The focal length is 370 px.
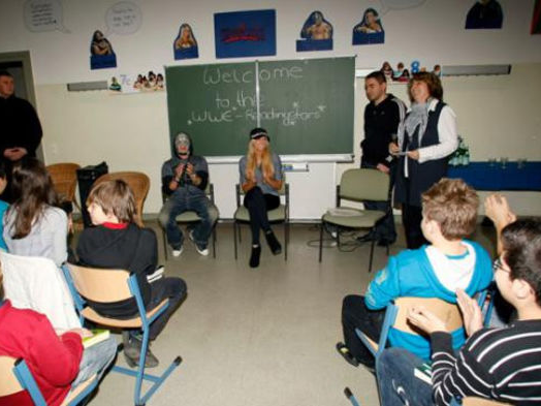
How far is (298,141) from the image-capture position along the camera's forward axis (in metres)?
4.62

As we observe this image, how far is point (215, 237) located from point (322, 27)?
2.71 meters

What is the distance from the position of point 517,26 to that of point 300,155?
2.74m

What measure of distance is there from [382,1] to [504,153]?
2271 millimetres

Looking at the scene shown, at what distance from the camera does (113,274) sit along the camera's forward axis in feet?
5.41

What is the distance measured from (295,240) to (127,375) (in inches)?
101

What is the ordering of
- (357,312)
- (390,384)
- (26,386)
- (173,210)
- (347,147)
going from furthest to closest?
(347,147) > (173,210) > (357,312) > (390,384) > (26,386)

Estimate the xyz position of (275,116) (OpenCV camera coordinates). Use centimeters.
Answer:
(5, -107, 459)

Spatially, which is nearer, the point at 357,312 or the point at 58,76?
the point at 357,312

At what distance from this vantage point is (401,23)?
4320 millimetres

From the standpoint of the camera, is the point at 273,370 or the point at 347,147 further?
the point at 347,147

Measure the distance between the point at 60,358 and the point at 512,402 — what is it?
4.39 ft

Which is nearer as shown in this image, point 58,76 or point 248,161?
point 248,161

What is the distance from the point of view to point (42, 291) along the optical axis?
1.63 m

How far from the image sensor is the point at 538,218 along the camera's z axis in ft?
3.78

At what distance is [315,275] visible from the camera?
3.42 meters

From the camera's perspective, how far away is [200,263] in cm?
369

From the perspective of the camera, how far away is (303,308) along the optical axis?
9.35ft

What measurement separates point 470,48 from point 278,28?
7.13 ft

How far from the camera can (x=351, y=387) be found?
2047 mm

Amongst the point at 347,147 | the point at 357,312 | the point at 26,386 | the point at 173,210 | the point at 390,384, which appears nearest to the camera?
the point at 26,386

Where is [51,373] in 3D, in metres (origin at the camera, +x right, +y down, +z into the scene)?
(-0.75, 0.58, 1.21)

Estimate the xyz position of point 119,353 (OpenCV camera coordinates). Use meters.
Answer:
(-0.97, 0.97, 2.32)
